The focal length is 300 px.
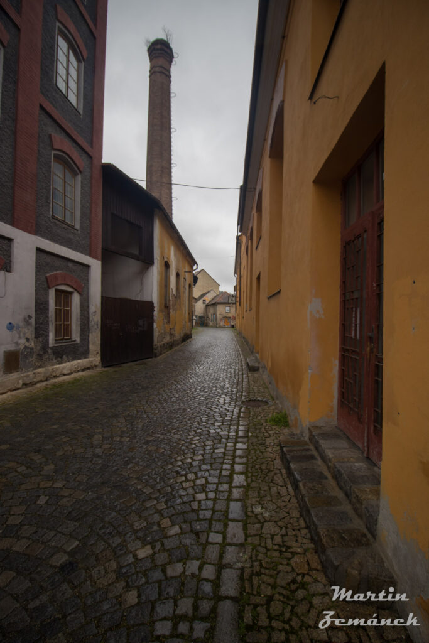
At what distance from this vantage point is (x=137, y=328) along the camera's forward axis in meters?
10.7

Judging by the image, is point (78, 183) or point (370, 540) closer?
point (370, 540)

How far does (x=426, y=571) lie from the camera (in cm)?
126

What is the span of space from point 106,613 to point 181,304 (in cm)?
1628

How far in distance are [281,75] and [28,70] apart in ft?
17.6

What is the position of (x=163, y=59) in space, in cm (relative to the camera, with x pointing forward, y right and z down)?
(2348, -397, -2045)

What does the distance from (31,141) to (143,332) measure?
6.38m

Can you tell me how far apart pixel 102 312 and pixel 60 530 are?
7.82 metres

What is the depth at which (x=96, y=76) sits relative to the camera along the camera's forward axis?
9023 mm

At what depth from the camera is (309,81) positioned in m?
3.38

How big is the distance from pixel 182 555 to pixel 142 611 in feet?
1.31

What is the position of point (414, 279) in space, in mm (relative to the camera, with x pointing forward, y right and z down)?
(1399, 931, -194)

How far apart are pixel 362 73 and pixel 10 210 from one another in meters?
6.44

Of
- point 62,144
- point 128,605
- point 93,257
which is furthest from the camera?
point 93,257

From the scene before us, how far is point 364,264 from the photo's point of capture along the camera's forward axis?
2627 mm

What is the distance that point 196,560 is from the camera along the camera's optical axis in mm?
1820

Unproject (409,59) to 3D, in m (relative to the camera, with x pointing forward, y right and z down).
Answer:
(1.49, 0.96, -1.29)

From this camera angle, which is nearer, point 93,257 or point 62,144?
point 62,144

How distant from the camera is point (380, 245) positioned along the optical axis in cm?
240

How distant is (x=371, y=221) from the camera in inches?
98.4

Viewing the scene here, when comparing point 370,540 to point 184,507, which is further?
point 184,507

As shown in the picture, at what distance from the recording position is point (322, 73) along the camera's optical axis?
9.79ft

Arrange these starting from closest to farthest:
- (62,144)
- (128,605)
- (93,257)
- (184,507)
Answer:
(128,605), (184,507), (62,144), (93,257)
